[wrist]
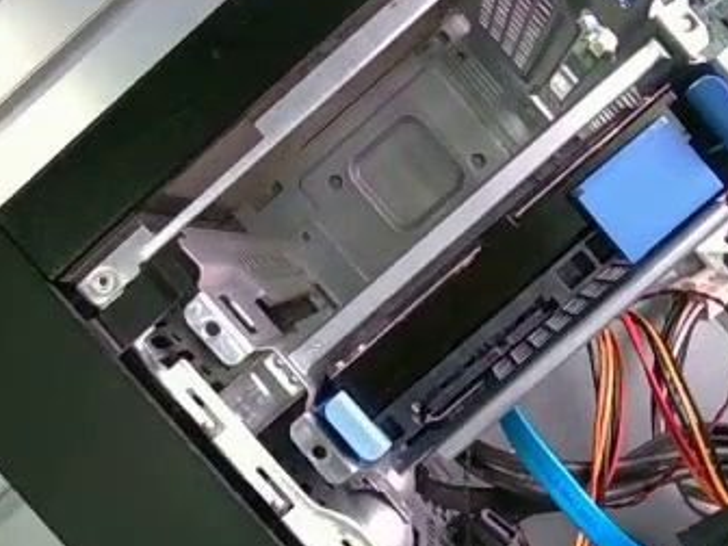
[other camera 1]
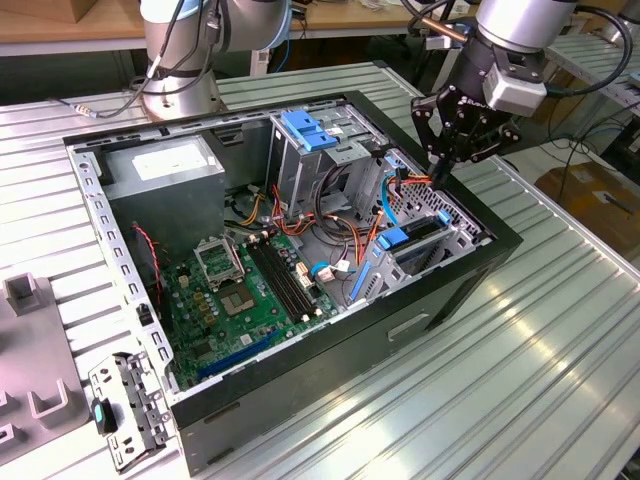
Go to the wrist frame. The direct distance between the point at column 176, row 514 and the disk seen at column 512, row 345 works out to 82mm.
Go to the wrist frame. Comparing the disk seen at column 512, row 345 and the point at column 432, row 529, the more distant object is the point at column 432, row 529.
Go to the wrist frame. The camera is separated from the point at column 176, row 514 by 178mm.
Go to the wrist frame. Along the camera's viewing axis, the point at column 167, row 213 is 183mm out.
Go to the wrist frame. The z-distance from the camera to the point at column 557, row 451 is 335mm.
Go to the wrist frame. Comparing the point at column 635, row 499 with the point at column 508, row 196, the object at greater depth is the point at column 635, row 499.
